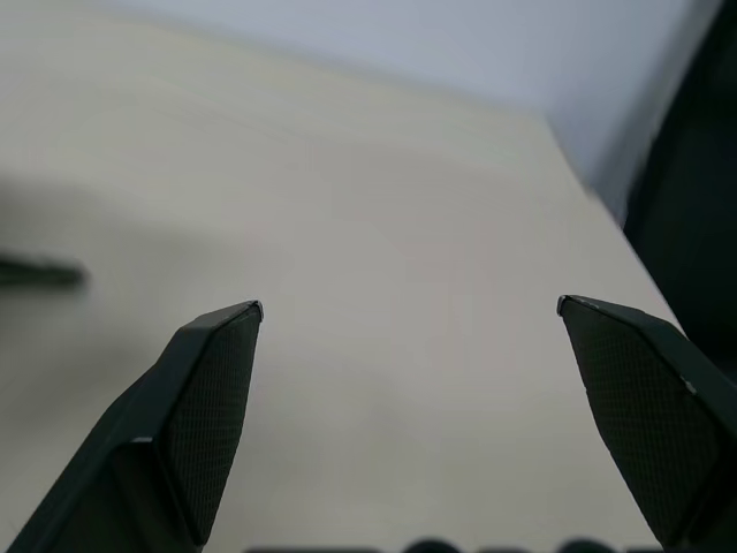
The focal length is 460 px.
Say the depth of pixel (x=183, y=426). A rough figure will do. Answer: 6 cm
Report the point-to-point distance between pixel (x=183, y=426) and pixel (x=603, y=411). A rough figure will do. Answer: 7 cm
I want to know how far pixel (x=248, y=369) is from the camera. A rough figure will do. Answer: 10 cm
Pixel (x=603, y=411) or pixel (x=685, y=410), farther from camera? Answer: pixel (x=603, y=411)
